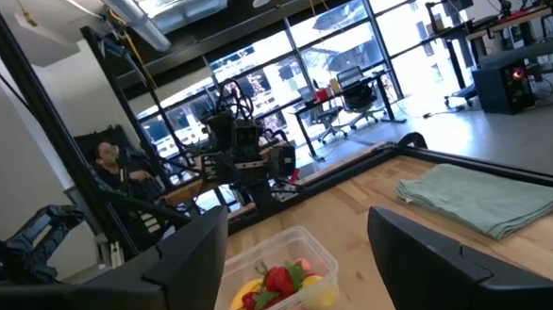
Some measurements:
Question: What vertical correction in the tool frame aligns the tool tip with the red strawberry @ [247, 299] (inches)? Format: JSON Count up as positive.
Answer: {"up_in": -9.8}

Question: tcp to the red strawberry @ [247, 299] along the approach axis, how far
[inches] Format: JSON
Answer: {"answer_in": 8.8}

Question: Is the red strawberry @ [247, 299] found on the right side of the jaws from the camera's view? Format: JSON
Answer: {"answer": false}

